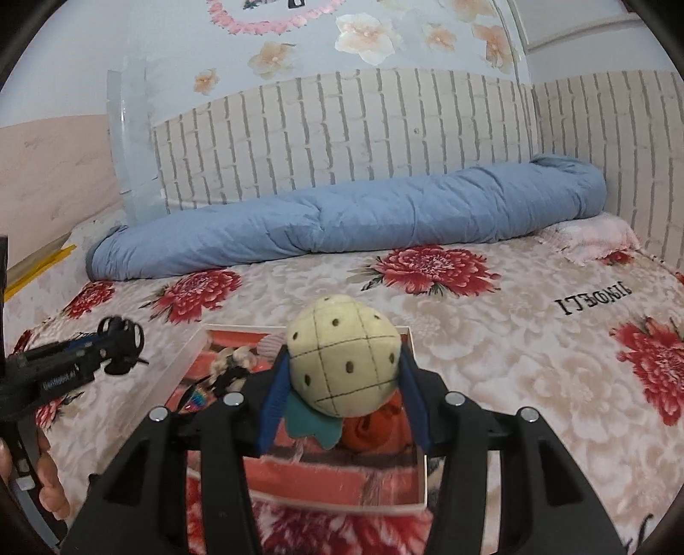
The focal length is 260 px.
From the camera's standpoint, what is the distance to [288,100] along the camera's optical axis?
2.864ft

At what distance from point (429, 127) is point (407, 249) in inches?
24.94

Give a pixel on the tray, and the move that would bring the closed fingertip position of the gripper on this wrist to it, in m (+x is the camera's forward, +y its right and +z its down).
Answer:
(188, 354), offset (0.220, -0.242, 0.080)

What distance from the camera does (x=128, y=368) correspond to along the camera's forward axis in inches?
6.25

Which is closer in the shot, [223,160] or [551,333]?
[551,333]

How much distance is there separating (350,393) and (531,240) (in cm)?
79.6

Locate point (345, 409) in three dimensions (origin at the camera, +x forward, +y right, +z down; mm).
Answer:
(99, 1, 53)

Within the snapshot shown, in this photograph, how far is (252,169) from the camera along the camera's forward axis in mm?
1001

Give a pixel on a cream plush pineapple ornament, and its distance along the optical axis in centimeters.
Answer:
[344,367], 10.2 centimeters

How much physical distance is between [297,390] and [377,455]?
172mm

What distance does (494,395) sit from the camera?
0.247 meters

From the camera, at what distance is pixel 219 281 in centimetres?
63.1

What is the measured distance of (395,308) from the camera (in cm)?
43.2

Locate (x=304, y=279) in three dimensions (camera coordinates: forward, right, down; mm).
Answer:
(584, -86, -2)

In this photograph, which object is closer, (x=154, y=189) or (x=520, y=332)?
(x=520, y=332)

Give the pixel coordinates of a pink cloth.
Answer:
(594, 239)

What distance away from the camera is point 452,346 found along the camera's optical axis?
0.335 m

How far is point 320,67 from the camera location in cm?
81.0

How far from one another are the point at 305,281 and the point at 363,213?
0.816 feet

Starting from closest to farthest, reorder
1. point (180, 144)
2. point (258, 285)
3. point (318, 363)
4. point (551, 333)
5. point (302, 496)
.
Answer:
point (318, 363) → point (302, 496) → point (551, 333) → point (258, 285) → point (180, 144)
